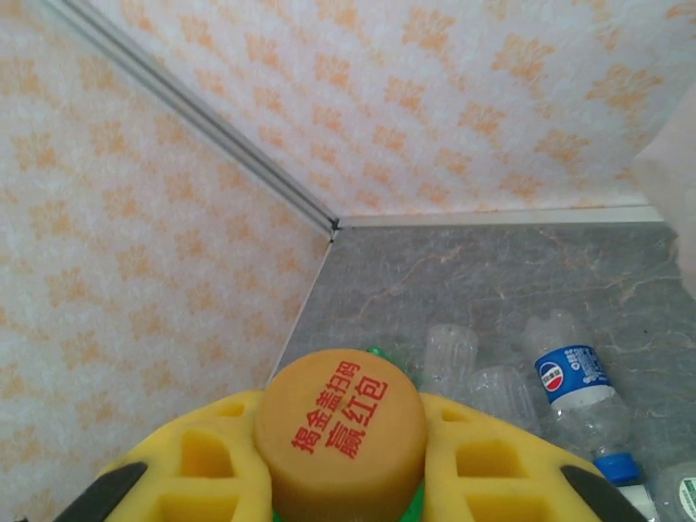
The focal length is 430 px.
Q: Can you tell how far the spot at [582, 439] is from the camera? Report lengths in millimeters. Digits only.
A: 378
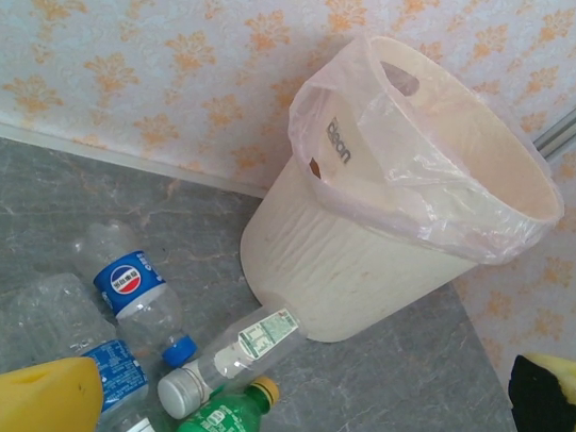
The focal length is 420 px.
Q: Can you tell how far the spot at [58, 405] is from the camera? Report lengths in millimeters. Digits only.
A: 81
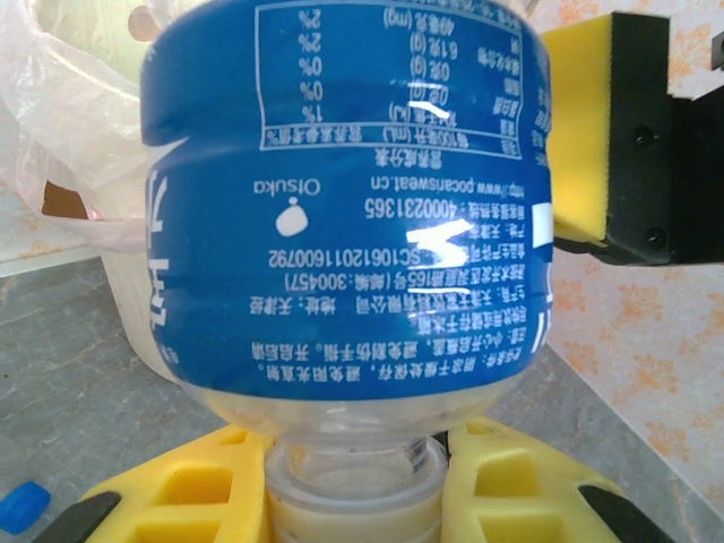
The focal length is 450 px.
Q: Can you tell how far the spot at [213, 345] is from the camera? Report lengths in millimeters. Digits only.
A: 60
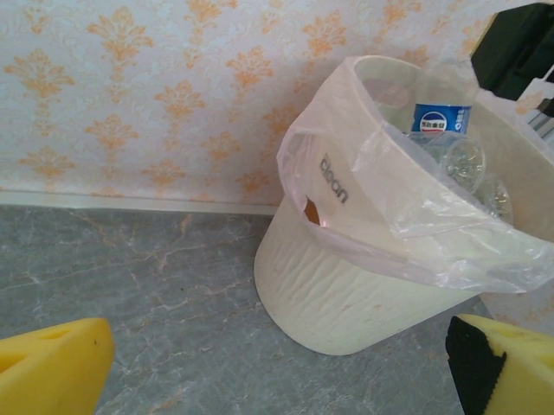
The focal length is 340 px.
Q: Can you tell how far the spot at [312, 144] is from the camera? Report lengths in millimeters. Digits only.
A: 298
